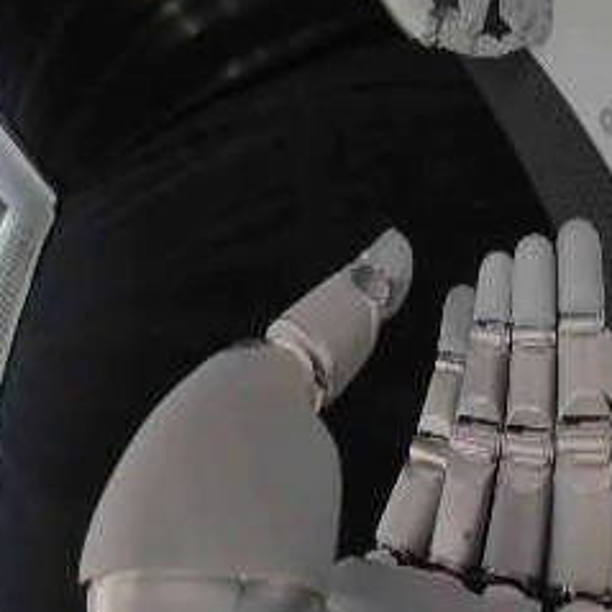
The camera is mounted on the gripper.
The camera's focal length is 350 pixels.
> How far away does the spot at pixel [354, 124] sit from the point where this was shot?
1012 mm
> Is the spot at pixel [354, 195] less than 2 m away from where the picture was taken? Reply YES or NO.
YES
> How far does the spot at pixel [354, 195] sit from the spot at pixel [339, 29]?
710 mm
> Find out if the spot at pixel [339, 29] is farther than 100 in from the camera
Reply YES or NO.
NO
